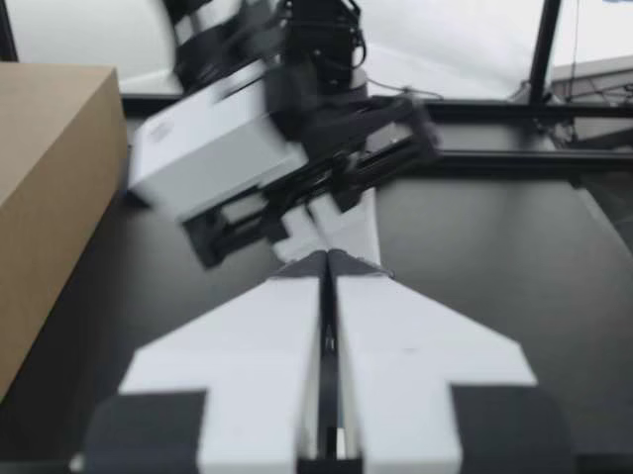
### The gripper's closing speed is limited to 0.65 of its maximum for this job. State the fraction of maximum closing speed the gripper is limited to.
0.65 of maximum

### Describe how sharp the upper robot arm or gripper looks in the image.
It is blurry, with ghosted edges that suggest motion.

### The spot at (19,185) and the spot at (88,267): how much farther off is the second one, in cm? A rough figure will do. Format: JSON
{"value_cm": 12}

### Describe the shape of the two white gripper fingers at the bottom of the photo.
They are wide at the bottom and taper to narrow tips that meet near the centre.

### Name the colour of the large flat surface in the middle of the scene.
Dark grey or black

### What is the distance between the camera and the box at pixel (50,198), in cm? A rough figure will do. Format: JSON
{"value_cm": 53}

